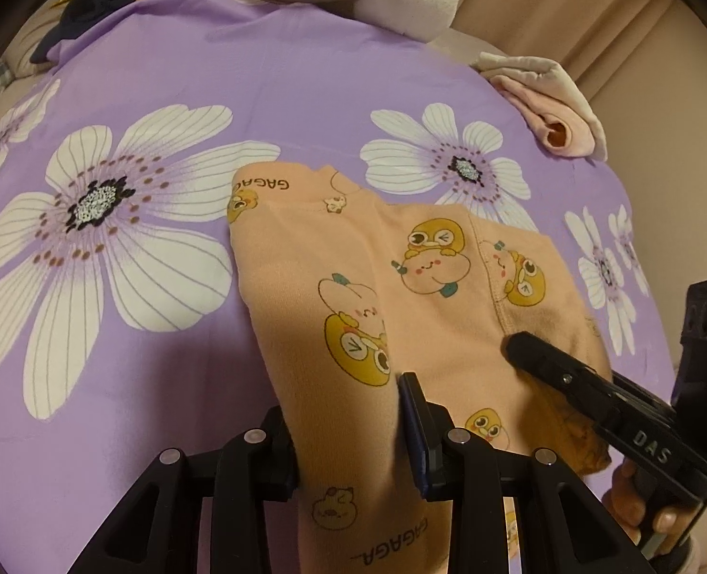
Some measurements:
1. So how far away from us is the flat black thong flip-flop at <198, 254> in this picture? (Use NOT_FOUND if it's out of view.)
NOT_FOUND
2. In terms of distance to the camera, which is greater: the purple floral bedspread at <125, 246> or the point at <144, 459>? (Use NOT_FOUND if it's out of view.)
The purple floral bedspread at <125, 246>
